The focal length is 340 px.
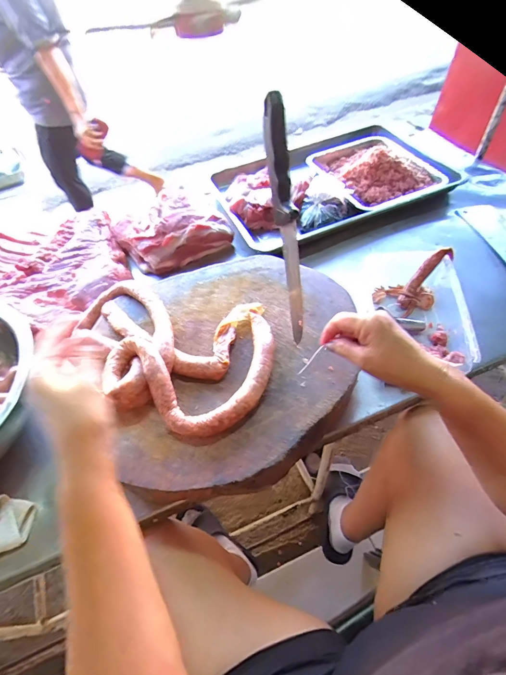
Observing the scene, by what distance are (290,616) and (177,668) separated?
244mm

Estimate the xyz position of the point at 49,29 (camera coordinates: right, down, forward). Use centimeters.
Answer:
(-71.6, -108.6, 121.4)

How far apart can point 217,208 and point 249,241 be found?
14.3 cm

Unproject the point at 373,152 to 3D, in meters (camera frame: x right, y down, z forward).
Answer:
(0.317, -0.484, 0.902)

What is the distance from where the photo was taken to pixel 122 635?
25.3cm

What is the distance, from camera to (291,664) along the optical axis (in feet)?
1.31

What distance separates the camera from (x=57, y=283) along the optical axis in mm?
722

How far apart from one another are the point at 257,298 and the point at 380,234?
1.401 ft

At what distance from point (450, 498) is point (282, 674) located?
303mm

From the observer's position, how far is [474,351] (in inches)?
20.48

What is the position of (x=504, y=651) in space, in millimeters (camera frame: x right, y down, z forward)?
(161, 202, 221)

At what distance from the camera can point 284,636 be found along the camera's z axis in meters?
0.43

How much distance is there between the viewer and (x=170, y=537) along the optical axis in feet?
1.58

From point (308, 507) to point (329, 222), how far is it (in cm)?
81.1

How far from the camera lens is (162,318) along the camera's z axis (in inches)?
21.79

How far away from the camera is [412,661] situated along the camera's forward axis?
0.805 feet

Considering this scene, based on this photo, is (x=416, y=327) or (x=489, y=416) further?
(x=416, y=327)

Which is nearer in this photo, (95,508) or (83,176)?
(95,508)

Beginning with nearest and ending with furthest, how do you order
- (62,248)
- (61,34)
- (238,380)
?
(238,380)
(62,248)
(61,34)

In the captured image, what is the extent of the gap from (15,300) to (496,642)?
2.728ft

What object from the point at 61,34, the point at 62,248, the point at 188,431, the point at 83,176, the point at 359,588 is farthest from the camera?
the point at 83,176

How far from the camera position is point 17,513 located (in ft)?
1.59
